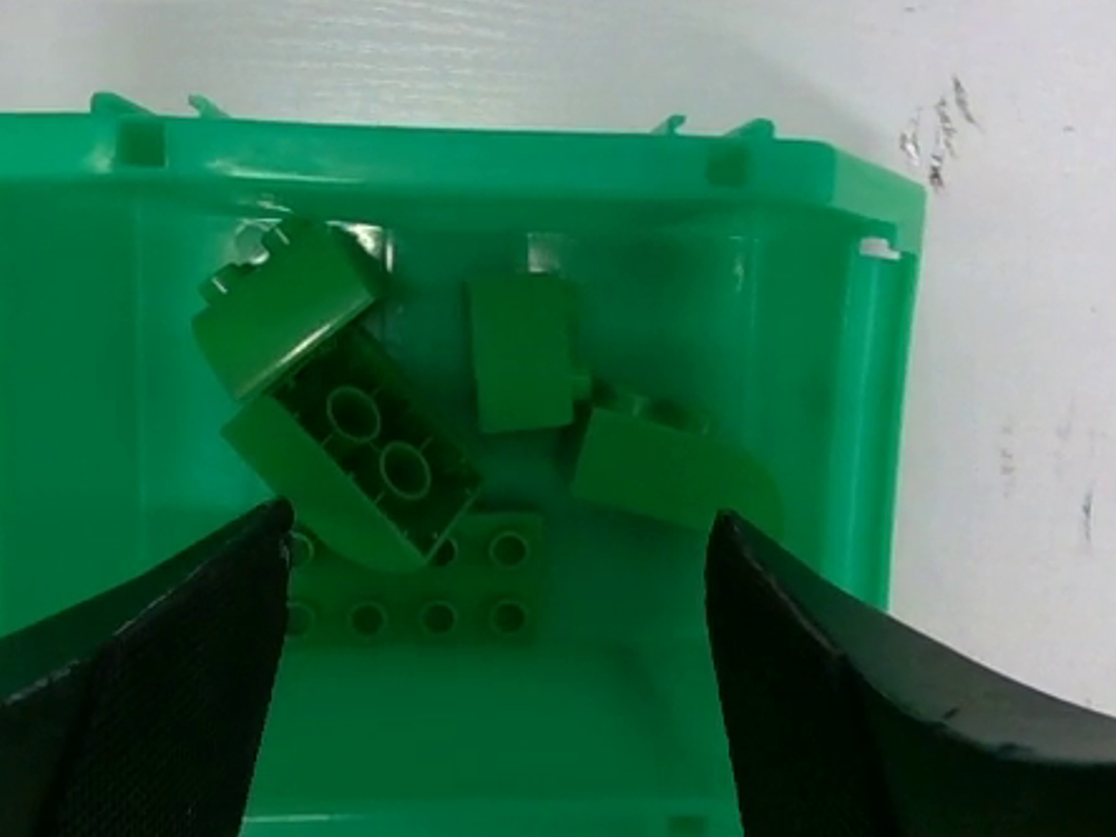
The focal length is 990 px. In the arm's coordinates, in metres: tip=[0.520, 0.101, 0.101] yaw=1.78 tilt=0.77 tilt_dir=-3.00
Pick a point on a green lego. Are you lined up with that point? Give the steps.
Green lego: at (272, 310)
Spot straight below the gripper: (487, 443)
Error right in the image ≈ -0.040 m
Error up in the image ≈ 0.031 m
Image right, in the arm's axes = (cos(yaw), sin(yaw)) = (cos(1.78), sin(1.78)) = (-0.208, 0.978)
Image up, in the arm's axes = (-sin(yaw), cos(yaw)) = (-0.978, -0.208)
Move = error right · image right + error up · image up = -0.040 · (-0.208, 0.978) + 0.031 · (-0.978, -0.208) = (-0.022, -0.046) m
Target = tip + move = (0.520, 0.101) + (-0.022, -0.046) = (0.498, 0.055) m
Distance to move = √((-0.022)² + (-0.046)²) = 0.051 m
Lined up (within 0.02 m)? 0.051 ≥ 0.02, so no
